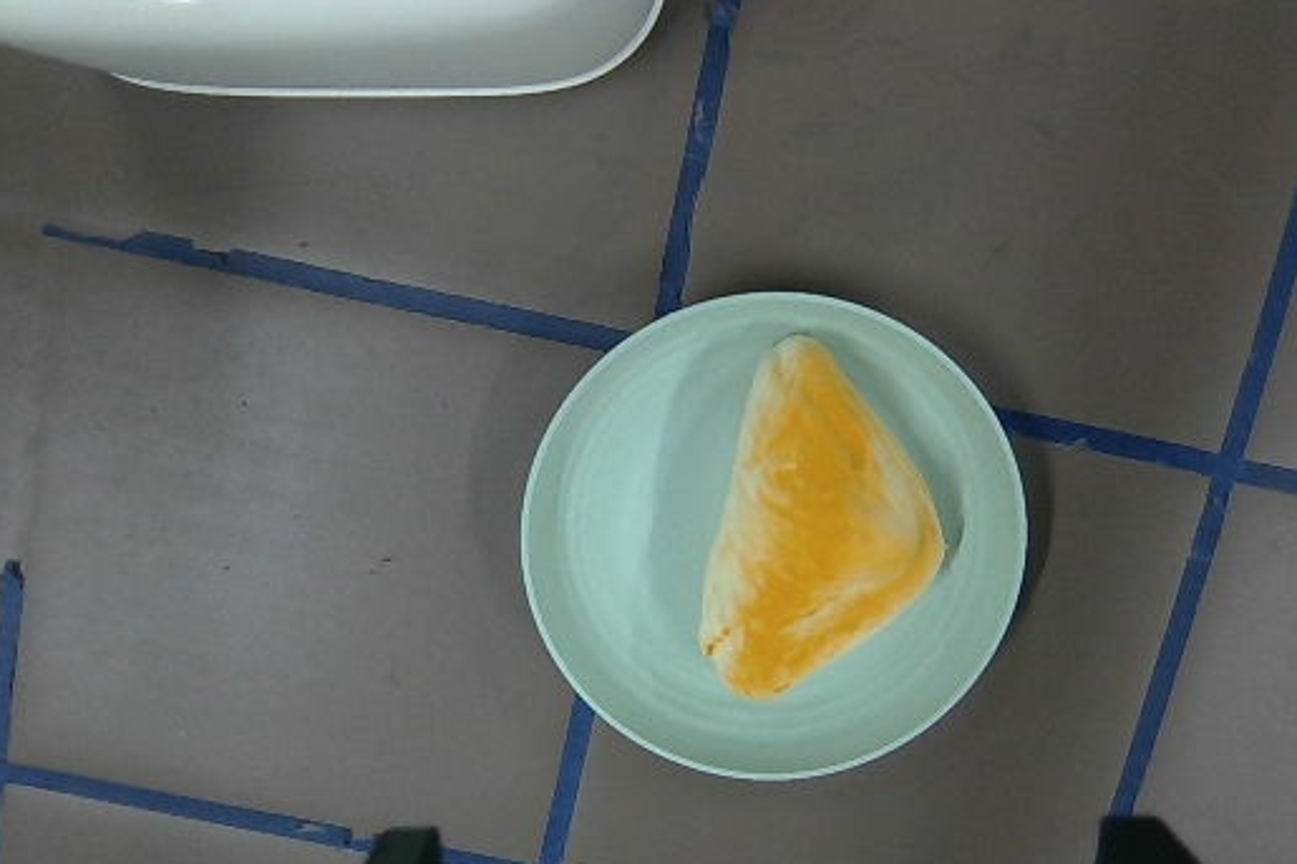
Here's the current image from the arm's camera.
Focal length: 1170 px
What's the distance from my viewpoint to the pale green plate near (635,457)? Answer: Somewhere near 46.1 centimetres.
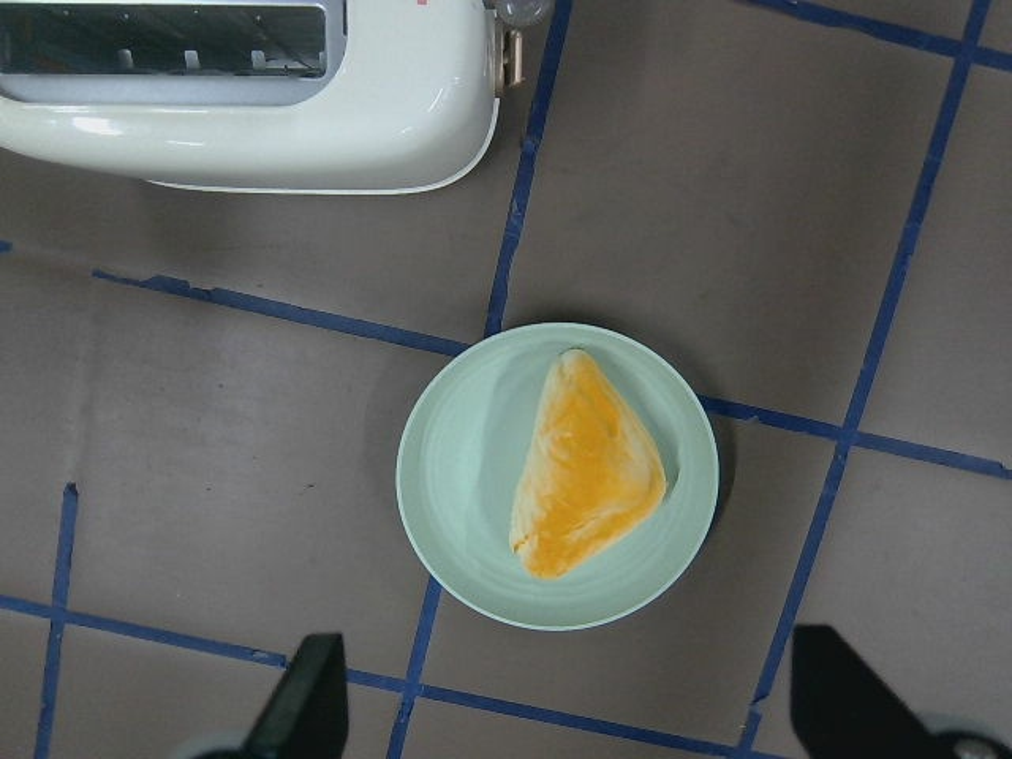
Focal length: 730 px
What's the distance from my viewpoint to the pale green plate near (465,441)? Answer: Somewhere near 45.6 centimetres.
